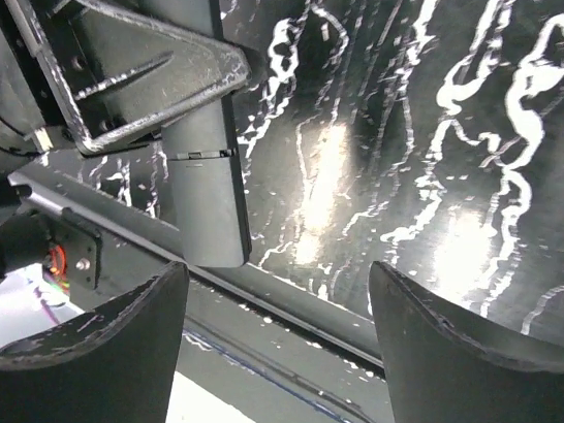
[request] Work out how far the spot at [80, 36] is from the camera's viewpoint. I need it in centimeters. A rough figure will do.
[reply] I'd estimate 19 centimeters.
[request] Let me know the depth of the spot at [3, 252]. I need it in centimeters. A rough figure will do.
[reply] About 43 centimeters.
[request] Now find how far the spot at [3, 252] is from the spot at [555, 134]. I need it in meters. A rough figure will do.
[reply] Looks like 0.51 meters.
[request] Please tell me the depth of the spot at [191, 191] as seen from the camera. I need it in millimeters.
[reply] 197 millimeters, roughly.
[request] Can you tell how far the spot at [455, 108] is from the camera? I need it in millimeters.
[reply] Around 259 millimeters.
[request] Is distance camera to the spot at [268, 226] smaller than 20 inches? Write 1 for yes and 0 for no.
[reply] 1
